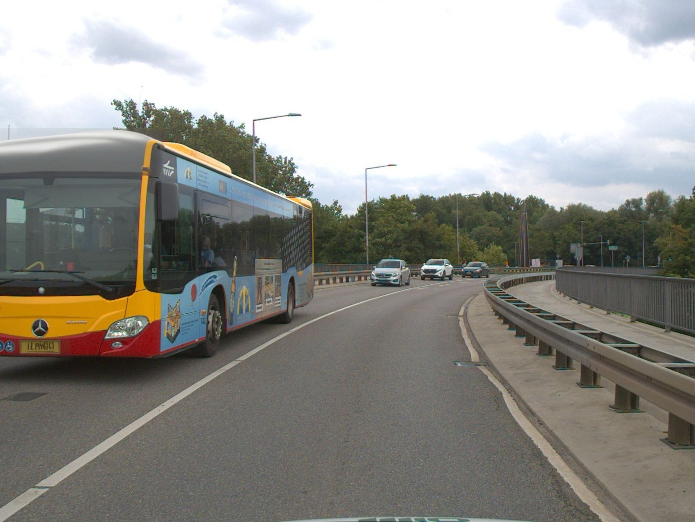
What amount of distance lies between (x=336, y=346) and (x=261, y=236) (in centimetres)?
580

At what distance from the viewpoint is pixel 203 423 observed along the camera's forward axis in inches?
253

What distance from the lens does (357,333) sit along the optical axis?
1475 centimetres

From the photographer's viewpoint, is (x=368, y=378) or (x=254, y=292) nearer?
(x=368, y=378)

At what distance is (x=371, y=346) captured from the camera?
12587 millimetres

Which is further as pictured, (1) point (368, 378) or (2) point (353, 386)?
(1) point (368, 378)

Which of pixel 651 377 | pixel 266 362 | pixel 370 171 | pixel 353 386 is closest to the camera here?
pixel 651 377

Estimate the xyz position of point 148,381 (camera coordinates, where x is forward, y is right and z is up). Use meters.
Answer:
(8.70, -2.43, -1.40)

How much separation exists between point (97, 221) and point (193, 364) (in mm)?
2759

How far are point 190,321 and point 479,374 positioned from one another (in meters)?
4.01

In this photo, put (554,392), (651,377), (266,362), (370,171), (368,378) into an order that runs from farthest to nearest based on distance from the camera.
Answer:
1. (370,171)
2. (266,362)
3. (368,378)
4. (554,392)
5. (651,377)

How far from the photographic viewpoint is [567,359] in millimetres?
9355

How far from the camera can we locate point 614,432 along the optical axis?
231 inches

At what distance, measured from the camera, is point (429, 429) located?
6.43m

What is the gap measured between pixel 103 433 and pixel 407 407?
9.80 feet

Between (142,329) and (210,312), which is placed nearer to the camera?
(142,329)

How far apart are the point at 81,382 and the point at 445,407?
14.3ft

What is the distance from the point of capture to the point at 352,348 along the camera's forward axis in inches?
479

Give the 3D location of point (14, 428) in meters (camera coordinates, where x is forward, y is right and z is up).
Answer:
(6.15, -2.85, -1.37)

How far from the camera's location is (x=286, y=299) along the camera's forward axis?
52.7ft

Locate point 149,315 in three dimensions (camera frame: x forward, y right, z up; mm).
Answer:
(9159, -2555, -662)

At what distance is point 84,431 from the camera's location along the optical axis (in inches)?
238

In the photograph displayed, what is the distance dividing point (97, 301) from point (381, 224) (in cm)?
7095
